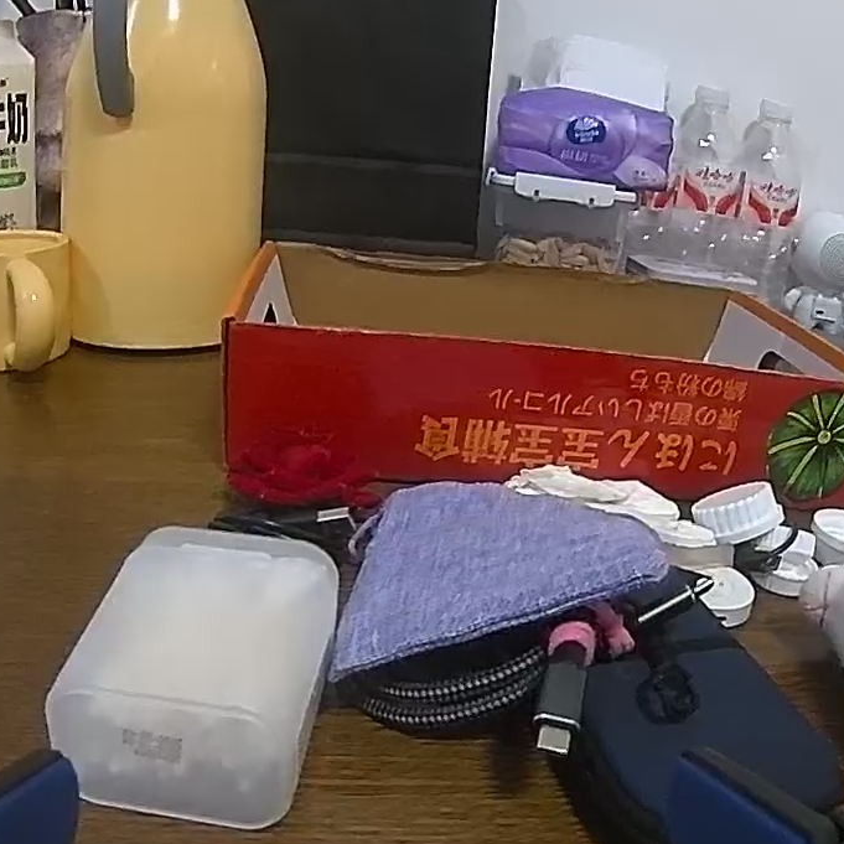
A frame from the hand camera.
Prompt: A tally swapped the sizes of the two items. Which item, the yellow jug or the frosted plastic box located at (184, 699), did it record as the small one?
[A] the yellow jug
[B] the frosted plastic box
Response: A

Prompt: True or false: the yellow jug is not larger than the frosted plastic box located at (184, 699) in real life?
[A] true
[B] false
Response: B

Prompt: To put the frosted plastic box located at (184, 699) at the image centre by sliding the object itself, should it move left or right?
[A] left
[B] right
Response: B

